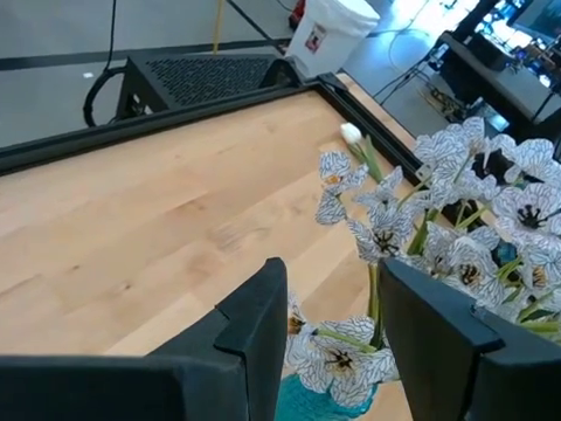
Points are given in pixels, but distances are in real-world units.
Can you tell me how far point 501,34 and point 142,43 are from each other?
5.833 feet

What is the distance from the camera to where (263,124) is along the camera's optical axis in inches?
25.96

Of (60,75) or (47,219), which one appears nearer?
(47,219)

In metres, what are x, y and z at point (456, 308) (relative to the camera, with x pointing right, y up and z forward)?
(0.034, -0.019, 0.072)

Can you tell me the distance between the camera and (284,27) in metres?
3.234

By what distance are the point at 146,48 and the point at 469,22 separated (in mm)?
1645

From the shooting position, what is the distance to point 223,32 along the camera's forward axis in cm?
263.8

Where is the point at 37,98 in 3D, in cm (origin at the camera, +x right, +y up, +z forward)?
(-96.7, 44.6, 154.3)

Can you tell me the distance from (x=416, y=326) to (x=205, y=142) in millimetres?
520

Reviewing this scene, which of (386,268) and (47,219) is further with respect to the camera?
(47,219)

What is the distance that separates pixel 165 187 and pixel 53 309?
0.190 meters

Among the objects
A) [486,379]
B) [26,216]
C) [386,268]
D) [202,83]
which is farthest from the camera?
[202,83]

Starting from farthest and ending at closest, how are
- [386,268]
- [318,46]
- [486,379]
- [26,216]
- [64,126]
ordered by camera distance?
1. [318,46]
2. [64,126]
3. [26,216]
4. [386,268]
5. [486,379]

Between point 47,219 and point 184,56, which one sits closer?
point 47,219

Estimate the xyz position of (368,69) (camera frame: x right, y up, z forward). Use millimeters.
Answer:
(787, 1251, 3337)

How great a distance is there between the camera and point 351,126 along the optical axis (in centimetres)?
76.1

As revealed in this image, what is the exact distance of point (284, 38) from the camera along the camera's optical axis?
122.60 inches

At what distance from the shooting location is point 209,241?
1.509 ft

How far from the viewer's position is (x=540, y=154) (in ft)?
0.583

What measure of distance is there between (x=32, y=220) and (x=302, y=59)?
2470 millimetres

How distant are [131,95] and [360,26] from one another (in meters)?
1.865

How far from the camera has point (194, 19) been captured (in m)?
2.567

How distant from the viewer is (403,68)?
3.746m
